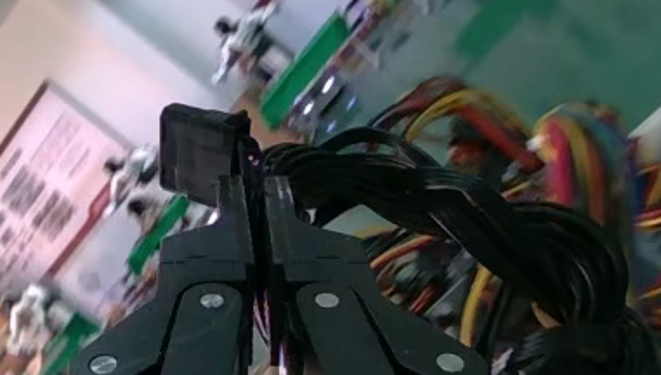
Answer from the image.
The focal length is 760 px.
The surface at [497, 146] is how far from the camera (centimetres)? 51.7 cm
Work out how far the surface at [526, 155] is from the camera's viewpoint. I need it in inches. 19.6 in
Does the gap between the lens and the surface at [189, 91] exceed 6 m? yep
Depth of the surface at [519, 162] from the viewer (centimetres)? 51.1 cm
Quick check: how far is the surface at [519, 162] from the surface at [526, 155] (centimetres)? 1.2 cm
